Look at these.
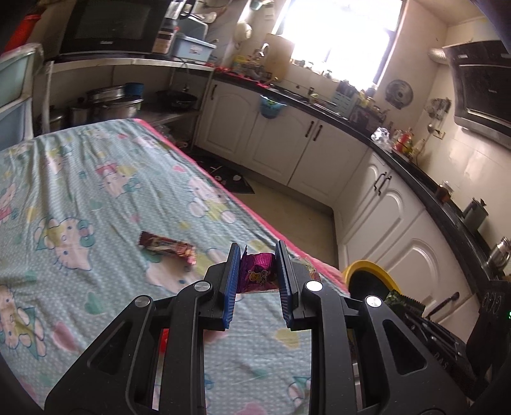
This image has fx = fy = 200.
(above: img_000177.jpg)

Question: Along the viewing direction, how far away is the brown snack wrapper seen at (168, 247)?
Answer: 10 in

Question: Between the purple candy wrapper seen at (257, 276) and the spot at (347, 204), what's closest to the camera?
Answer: the purple candy wrapper seen at (257, 276)

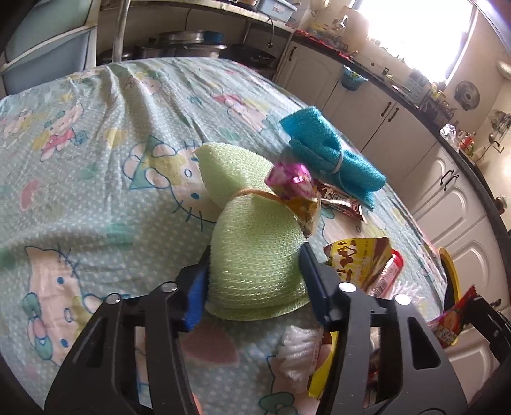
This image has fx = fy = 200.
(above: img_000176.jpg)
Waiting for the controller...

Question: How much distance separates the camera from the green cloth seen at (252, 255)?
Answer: 4 in

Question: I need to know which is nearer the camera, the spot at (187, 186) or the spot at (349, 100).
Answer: the spot at (187, 186)

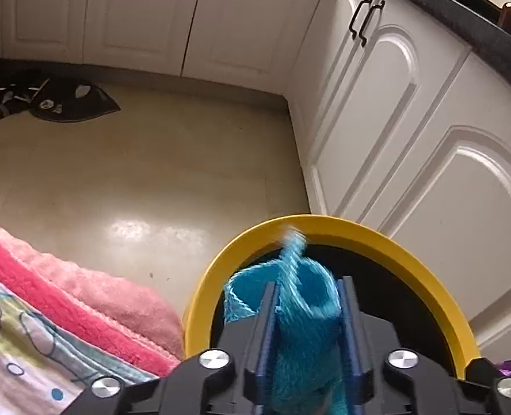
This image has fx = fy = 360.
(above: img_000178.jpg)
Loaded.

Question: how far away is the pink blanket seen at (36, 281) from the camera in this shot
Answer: 7 in

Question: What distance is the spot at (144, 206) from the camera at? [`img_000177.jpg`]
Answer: 11 in

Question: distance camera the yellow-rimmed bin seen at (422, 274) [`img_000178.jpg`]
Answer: 13 in

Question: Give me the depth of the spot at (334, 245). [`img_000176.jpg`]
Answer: 6 in

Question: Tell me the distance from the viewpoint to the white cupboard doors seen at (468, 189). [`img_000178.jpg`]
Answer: 15 in

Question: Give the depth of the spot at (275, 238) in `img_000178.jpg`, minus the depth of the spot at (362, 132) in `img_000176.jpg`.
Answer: -35 in

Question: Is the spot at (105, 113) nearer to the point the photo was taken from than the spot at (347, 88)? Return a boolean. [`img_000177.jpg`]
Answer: true

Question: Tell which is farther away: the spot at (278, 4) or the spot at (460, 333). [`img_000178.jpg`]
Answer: the spot at (278, 4)

